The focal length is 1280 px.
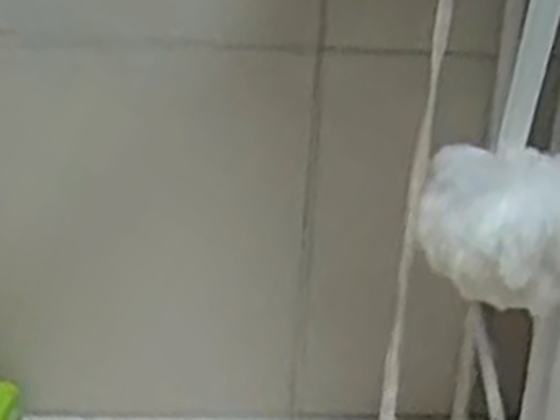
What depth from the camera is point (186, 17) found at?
3.474 ft

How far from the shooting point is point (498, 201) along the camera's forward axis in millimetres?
720

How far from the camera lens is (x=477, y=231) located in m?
0.721

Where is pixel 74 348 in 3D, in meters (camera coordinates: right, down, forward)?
(-0.211, 0.142, 1.346)

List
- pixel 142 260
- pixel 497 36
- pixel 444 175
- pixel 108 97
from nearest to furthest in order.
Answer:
pixel 444 175
pixel 497 36
pixel 108 97
pixel 142 260

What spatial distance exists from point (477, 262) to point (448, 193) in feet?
0.136

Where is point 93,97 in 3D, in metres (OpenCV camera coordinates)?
(-0.166, -0.101, 1.152)

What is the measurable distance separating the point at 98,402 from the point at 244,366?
159 millimetres

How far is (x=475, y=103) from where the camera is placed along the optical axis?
1078 mm

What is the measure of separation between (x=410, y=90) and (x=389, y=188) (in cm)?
14.3

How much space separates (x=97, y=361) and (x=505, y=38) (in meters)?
0.589

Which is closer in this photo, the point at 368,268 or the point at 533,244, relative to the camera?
the point at 533,244

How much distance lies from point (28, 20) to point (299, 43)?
23.4 cm

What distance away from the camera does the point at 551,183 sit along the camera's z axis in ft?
2.382

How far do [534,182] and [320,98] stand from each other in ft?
1.334

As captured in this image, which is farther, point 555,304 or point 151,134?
point 151,134

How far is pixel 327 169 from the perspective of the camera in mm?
1176

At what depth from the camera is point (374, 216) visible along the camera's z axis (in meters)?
1.207

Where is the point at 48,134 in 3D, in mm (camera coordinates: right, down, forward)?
(-213, -69, 1190)

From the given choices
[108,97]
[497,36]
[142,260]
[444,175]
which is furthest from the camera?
[142,260]

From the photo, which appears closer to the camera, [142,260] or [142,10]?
[142,10]

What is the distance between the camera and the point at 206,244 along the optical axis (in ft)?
4.155

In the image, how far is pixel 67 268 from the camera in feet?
4.246
